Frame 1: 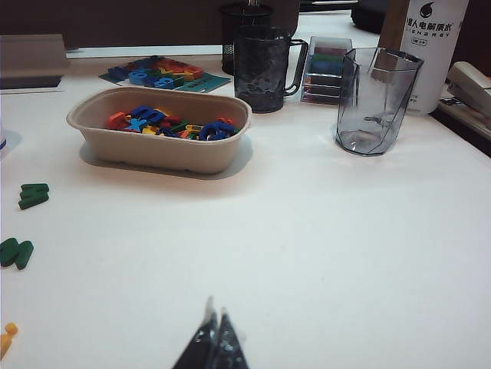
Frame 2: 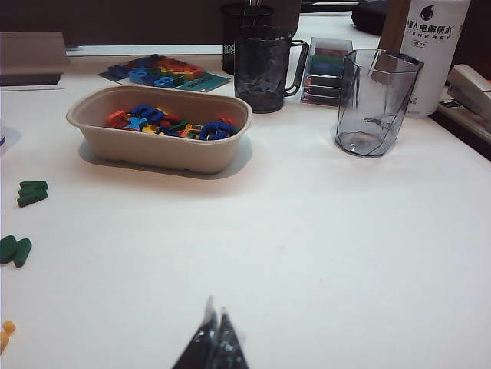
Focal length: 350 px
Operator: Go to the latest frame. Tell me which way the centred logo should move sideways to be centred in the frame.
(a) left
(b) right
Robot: a
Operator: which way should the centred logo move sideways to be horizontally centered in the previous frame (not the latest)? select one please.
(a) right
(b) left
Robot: b
